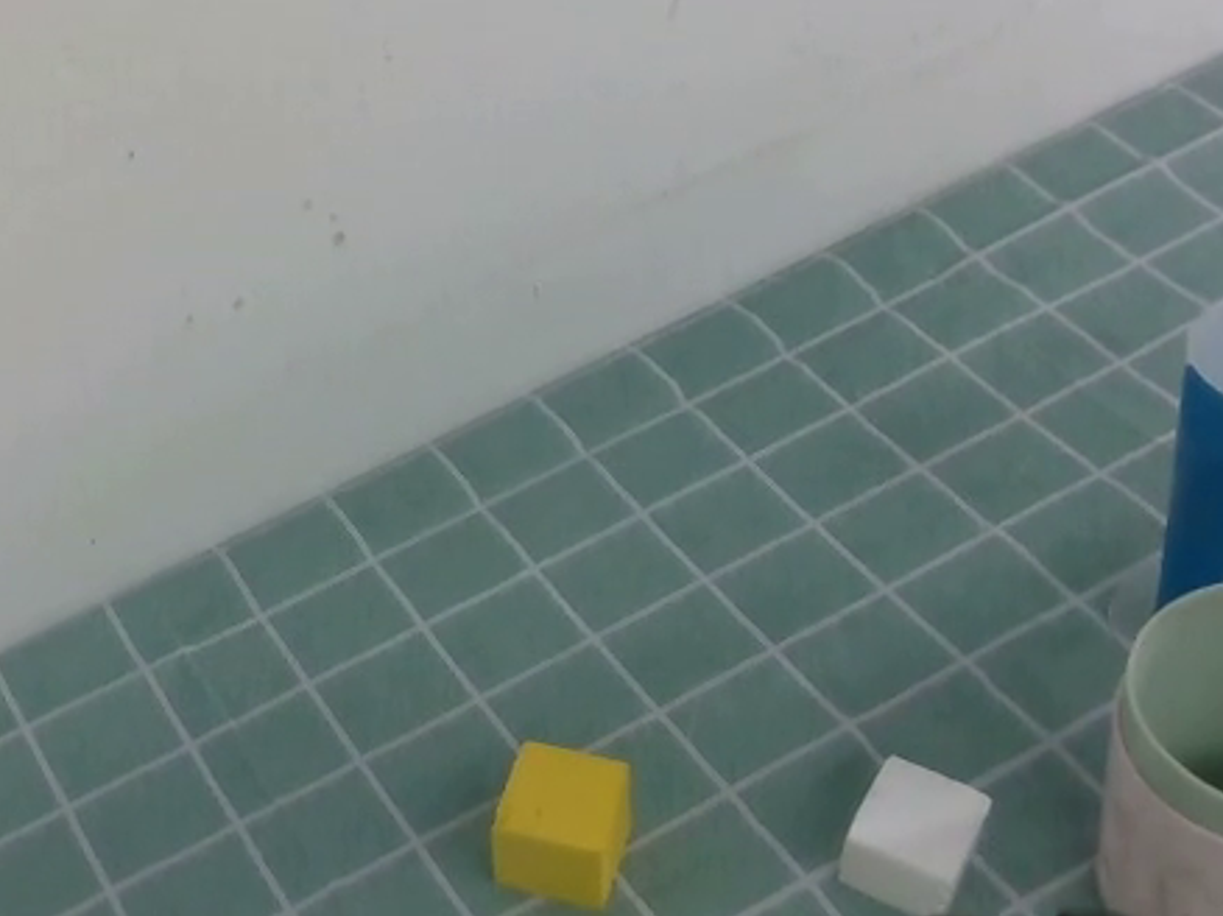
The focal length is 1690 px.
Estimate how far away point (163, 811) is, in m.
0.59
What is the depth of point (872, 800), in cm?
52.2
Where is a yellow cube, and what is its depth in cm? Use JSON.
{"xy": [562, 808], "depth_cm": 52.6}
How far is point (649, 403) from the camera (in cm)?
69.4
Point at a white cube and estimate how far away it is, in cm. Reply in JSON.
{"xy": [917, 822], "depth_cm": 51.5}
